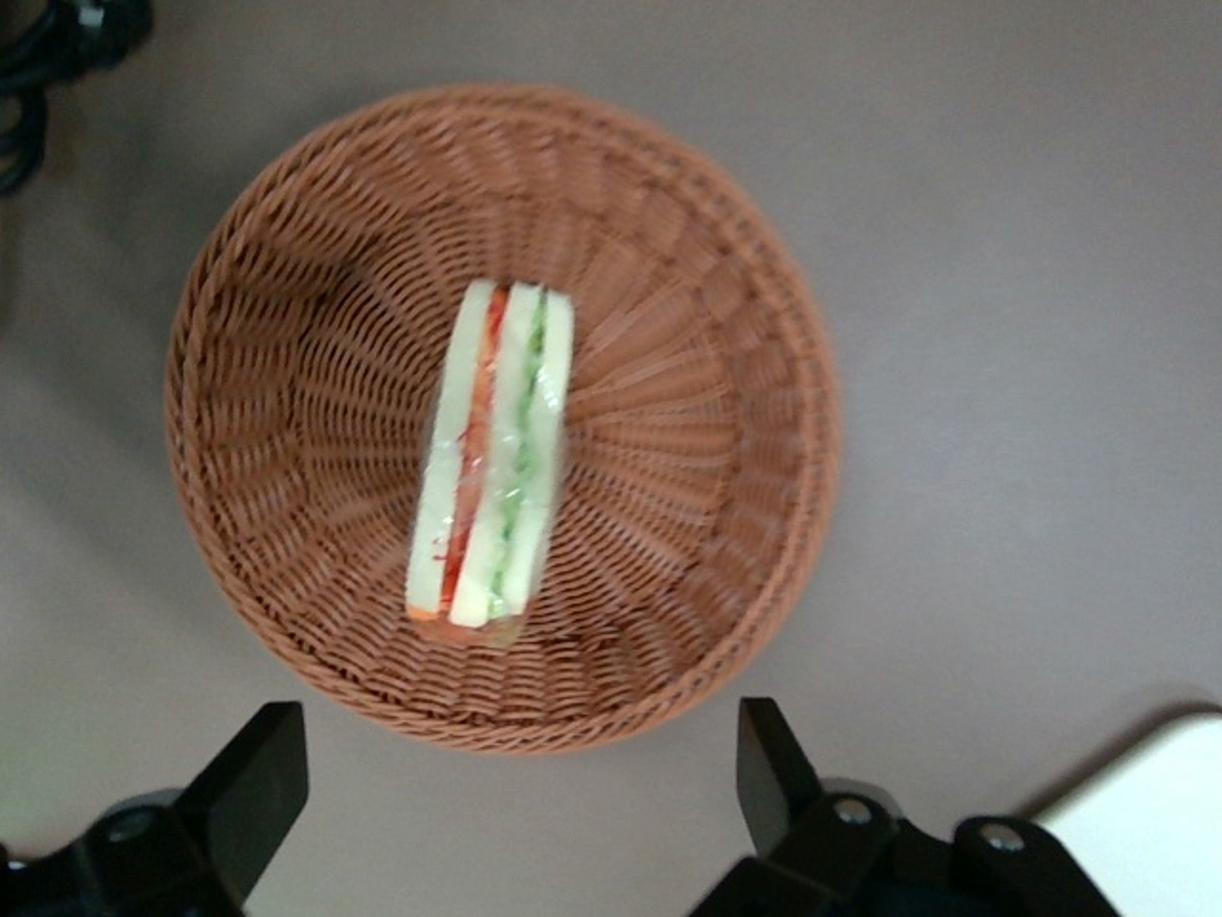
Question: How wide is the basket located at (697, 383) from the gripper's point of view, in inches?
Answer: 11.3 inches

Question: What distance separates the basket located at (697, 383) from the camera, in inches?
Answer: 13.6 inches

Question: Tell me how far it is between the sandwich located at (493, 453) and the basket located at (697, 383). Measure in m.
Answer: 0.110 meters

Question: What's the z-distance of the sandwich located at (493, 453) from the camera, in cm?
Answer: 28.5 centimeters

